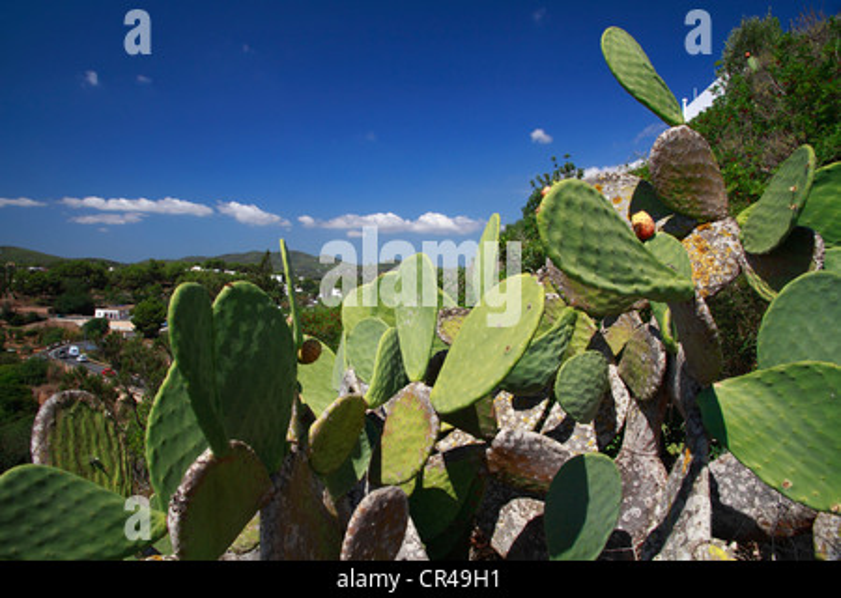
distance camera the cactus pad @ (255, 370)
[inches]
41
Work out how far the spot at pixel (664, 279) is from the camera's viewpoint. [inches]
42
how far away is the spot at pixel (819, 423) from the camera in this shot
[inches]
42
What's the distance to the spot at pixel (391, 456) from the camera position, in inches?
48
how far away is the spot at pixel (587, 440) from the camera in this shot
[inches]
58
